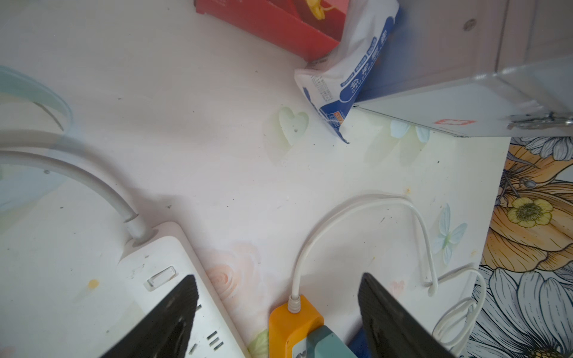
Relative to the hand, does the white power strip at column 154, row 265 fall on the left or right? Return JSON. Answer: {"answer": "left"}
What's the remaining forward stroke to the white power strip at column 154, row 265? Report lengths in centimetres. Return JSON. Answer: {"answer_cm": 3.5}
